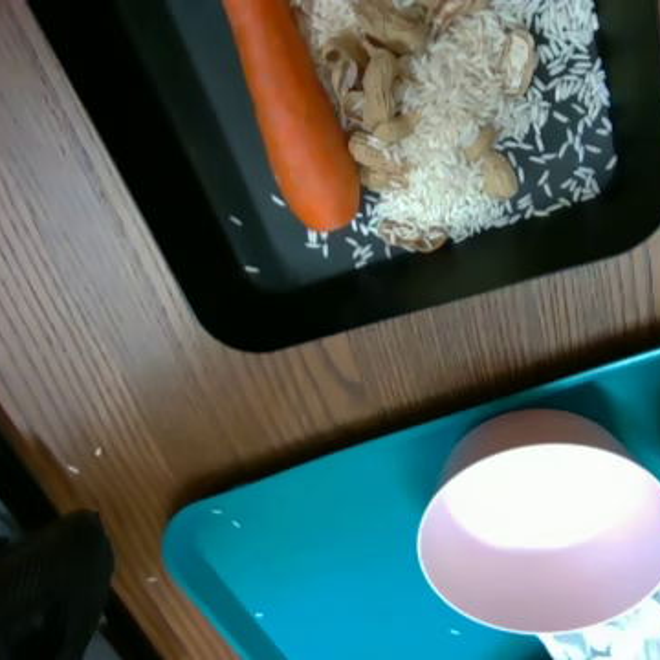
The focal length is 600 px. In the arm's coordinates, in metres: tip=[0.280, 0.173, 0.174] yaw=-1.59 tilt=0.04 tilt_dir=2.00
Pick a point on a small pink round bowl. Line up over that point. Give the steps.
Small pink round bowl: at (549, 532)
Where the gripper would land: (406, 223)
Error right in the image ≈ 0.081 m
Error up in the image ≈ -0.170 m
Image right, in the arm's axes = (cos(yaw), sin(yaw)) = (cos(-1.59), sin(-1.59)) = (-0.019, -1.000)
Image up, in the arm's axes = (-sin(yaw), cos(yaw)) = (1.000, -0.019)
Move = error right * image right + error up * image up = 0.081 * (-0.019, -1.000) + (-0.170) * (1.000, -0.019) = (-0.172, -0.078) m
New position = tip + move = (0.280, 0.173) + (-0.172, -0.078) = (0.108, 0.095) m
Distance to move = sqrt((-0.172)^2 + (-0.078)^2) = 0.189 m
Lined up already (within 0.02 m)? 0.189 >= 0.02, so no
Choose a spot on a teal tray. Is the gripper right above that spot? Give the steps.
Teal tray: at (283, 569)
Where the gripper would land: (406, 223)
Error right in the image ≈ -0.069 m
Error up in the image ≈ -0.217 m
Image right, in the arm's axes = (cos(yaw), sin(yaw)) = (cos(-1.59), sin(-1.59)) = (-0.019, -1.000)
Image up, in the arm's axes = (-sin(yaw), cos(yaw)) = (1.000, -0.019)
Move = error right * image right + error up * image up = -0.069 * (-0.019, -1.000) + (-0.217) * (1.000, -0.019) = (-0.216, 0.073) m
New position = tip + move = (0.280, 0.173) + (-0.216, 0.073) = (0.064, 0.246) m
Distance to move = sqrt((-0.216)^2 + 0.073^2) = 0.228 m
Lined up (within 0.02 m)? 0.228 >= 0.02, so no
